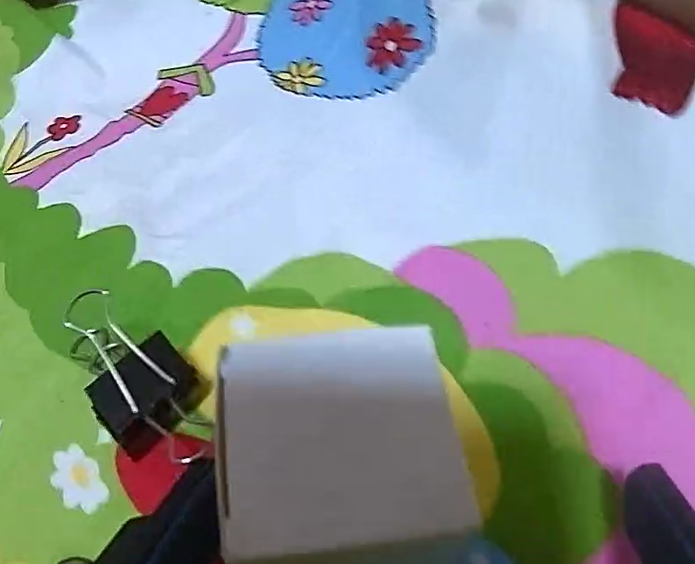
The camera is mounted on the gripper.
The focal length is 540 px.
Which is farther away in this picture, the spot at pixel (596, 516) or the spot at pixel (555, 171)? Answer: spot at pixel (555, 171)
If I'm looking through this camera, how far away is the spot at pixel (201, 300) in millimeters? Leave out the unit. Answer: 158
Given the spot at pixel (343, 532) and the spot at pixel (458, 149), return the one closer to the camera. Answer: spot at pixel (343, 532)
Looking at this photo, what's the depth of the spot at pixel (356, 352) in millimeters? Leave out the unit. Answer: 95
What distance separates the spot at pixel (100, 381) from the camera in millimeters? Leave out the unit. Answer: 122
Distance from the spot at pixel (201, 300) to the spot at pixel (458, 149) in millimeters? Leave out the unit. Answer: 104
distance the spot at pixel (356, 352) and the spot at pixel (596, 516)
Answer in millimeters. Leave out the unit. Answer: 73
